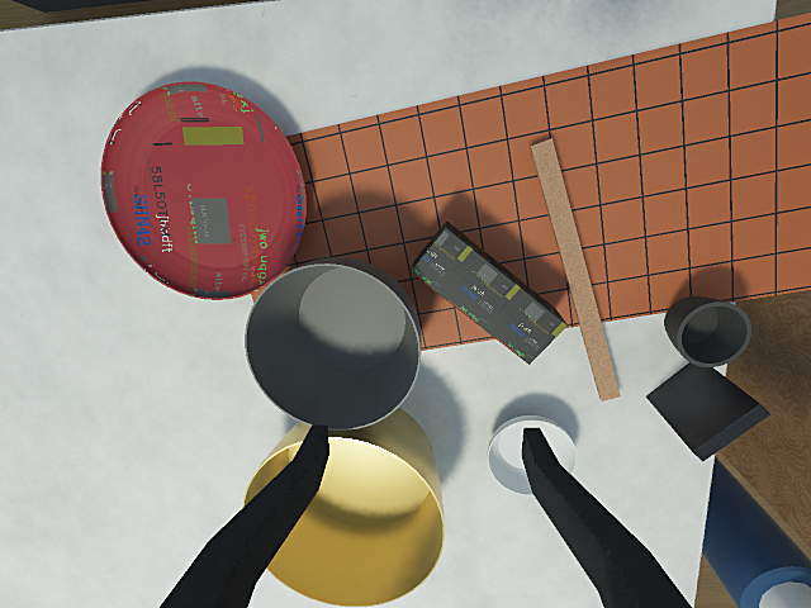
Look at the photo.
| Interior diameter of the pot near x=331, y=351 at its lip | 140 millimeters |
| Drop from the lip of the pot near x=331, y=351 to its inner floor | 80 millimeters |
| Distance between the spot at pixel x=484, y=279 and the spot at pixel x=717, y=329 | 220 millimeters |
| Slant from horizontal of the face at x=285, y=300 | 70° |
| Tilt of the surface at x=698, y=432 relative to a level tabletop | 90° |
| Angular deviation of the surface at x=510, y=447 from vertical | 90° |
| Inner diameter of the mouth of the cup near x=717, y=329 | 50 millimeters |
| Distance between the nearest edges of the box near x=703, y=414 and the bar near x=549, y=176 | 27 millimeters |
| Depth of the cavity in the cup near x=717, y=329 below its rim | 34 millimeters |
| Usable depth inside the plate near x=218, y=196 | 18 millimeters |
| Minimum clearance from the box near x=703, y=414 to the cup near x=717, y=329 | 9 millimeters |
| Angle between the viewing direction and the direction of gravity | 17° |
